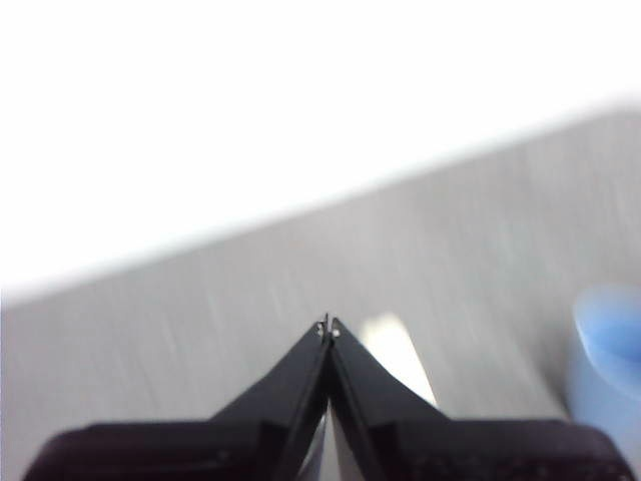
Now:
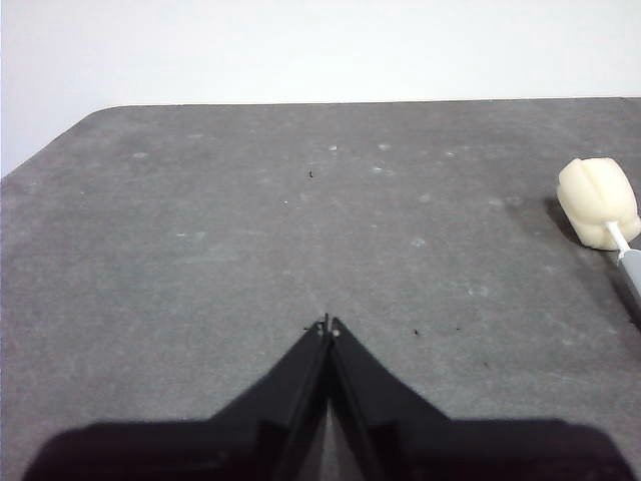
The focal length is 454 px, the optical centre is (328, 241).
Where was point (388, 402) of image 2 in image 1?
on the gripper
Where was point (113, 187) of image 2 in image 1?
out of view
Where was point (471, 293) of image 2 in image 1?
out of view
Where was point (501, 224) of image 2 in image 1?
hidden
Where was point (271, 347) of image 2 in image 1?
out of view
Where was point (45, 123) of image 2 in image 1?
out of view
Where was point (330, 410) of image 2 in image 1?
on the gripper
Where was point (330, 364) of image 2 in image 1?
on the gripper
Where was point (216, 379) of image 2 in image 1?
out of view
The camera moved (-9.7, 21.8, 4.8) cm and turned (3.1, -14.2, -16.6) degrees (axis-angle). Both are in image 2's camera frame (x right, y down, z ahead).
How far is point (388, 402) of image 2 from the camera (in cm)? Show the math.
Same point in image 1: it moves with the camera, so can't triangulate
Depth ≈ 8.4 cm
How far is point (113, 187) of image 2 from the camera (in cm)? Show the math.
Same point in image 1: out of view, so can't triangulate
Depth ≈ 47.9 cm
